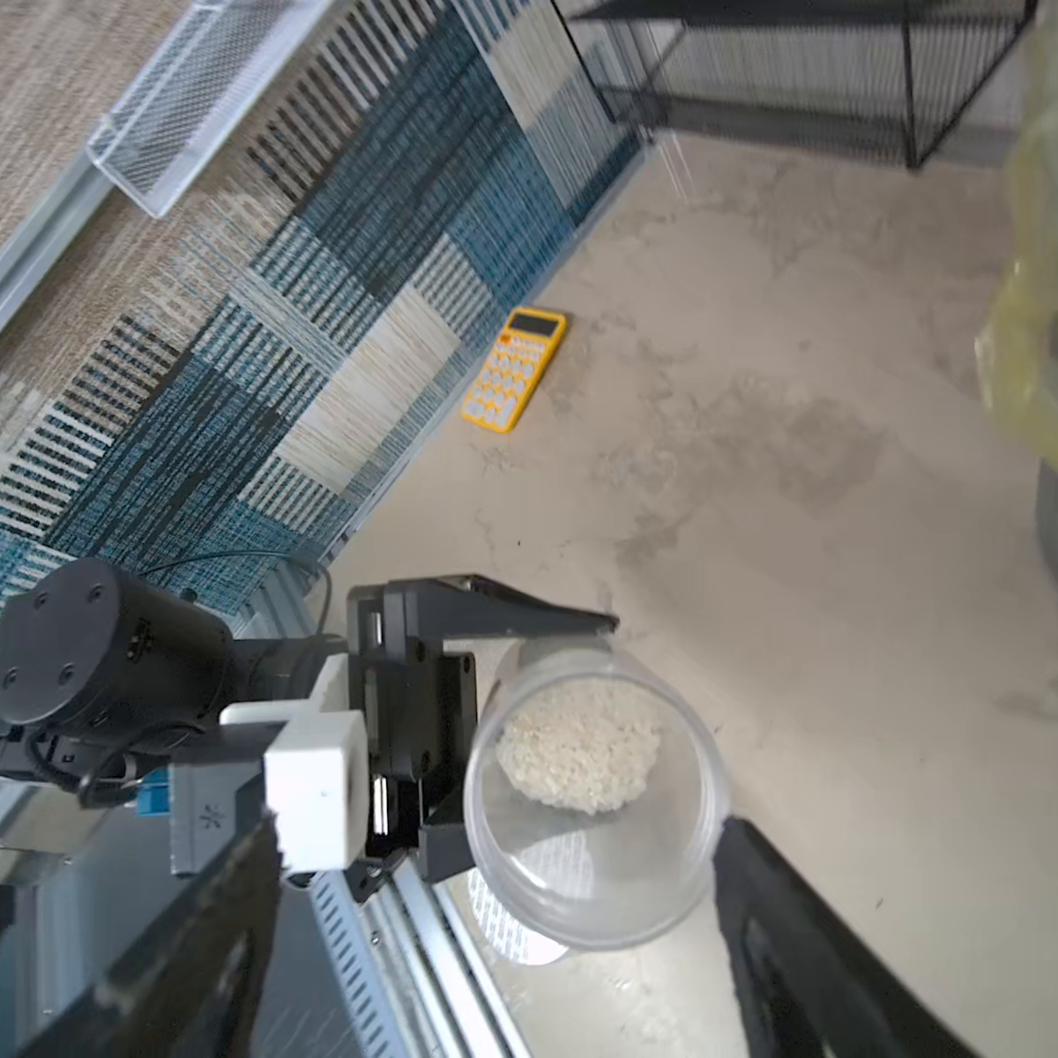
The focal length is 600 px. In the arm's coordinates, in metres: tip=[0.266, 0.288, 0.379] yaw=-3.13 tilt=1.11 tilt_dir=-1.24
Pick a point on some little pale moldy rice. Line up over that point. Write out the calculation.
Little pale moldy rice: at (606, 762)
Spot straight below the gripper: (648, 883)
Offset right in the picture ≈ -0.007 m
Offset up in the picture ≈ 0.026 m
Picture right, in the arm's axes = (cos(yaw), sin(yaw)) = (cos(-3.13), sin(-3.13)) = (-1.000, -0.012)
Picture up, in the arm's axes = (-sin(yaw), cos(yaw)) = (0.012, -1.000)
Move = offset right × picture right + offset up × picture up = -0.007 × (-1.000, -0.012) + 0.026 × (0.012, -1.000) = (0.007, -0.026) m
New position = tip + move = (0.266, 0.288) + (0.007, -0.026) = (0.273, 0.262) m
Length of the move = √(0.007² + (-0.026)²) = 0.027 m
Lined up already (within 0.02 m)? 0.027 ≥ 0.02, so no
